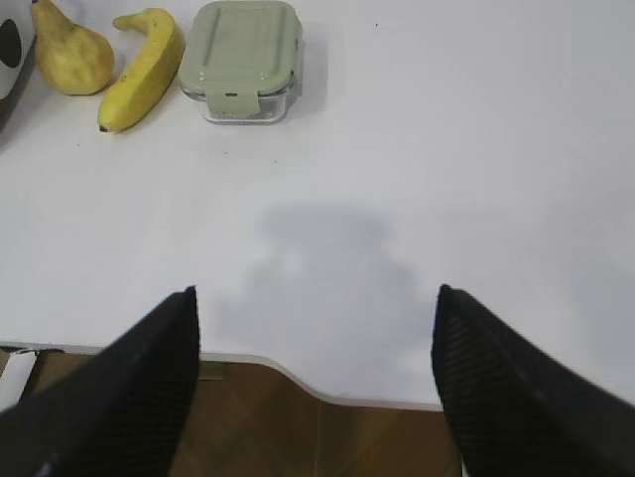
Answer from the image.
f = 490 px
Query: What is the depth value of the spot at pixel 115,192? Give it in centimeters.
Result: 43.6 cm.
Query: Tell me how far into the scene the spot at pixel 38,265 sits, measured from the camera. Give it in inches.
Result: 15.6 in.
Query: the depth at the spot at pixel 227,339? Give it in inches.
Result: 14.1 in.
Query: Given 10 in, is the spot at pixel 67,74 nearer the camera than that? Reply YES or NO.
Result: NO.
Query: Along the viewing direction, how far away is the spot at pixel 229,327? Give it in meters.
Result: 0.364 m.
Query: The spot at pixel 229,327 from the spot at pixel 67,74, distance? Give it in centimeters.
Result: 30.1 cm.
